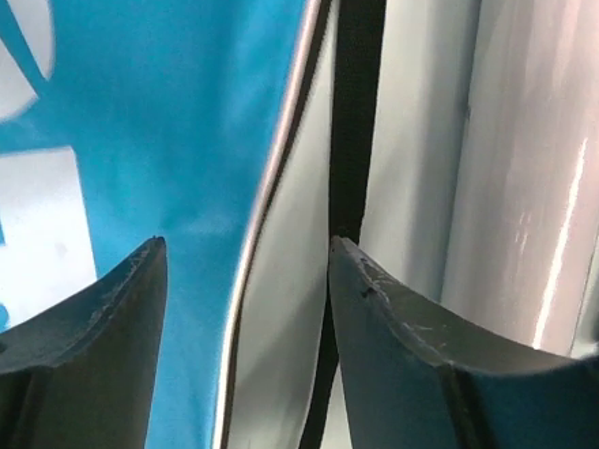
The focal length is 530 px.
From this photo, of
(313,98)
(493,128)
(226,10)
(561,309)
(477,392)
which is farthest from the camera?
(561,309)

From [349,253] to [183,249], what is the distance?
0.310 feet

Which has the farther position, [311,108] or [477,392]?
[311,108]

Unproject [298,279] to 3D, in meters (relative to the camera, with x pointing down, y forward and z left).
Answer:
(0.025, 0.249, 0.001)

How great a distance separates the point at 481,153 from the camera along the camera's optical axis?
25.8 centimetres

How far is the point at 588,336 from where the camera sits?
407 mm

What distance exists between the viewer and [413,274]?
11.38 inches

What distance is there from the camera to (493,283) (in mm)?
266

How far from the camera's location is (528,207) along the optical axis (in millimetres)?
247

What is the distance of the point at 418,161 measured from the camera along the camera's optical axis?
0.872 feet

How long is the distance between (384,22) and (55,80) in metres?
0.14

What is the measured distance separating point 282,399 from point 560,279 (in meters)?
0.14

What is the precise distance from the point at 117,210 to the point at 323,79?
0.10 m

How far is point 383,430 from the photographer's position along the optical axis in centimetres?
9.3

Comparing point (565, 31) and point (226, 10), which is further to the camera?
point (565, 31)

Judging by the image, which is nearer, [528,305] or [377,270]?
[377,270]

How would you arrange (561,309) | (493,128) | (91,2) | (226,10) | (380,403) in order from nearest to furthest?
(380,403) → (91,2) → (226,10) → (493,128) → (561,309)

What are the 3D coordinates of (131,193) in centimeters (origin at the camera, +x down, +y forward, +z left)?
(-1.1, 19.2, 6.2)

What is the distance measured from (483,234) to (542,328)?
0.177ft

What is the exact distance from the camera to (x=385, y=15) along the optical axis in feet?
0.74

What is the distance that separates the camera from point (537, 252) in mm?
254

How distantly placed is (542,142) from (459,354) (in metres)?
0.19

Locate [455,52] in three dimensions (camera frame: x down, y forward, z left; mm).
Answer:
(-82, 255, -74)
